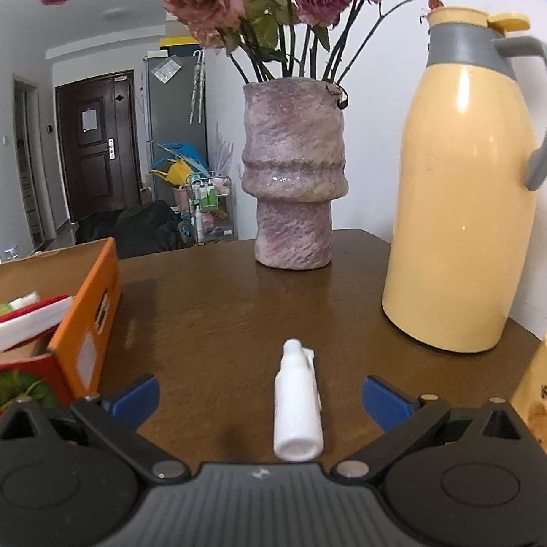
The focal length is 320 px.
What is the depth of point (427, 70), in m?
0.188
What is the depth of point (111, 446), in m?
0.061
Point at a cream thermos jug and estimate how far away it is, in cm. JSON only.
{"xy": [467, 201], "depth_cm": 19.4}
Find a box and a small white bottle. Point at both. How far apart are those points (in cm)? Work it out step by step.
Box: at (88, 336), depth ~ 21.5 cm
Small white bottle: at (297, 414), depth ~ 17.4 cm
Difference across the image ~ 16.0 cm
Depth difference = 21.5 - 17.4 = 4.1 cm
Total distance = sqrt(difference across the image**2 + depth difference**2) = sqrt(16.0**2 + 4.1**2) = 16.5 cm
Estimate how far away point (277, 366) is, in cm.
25.0
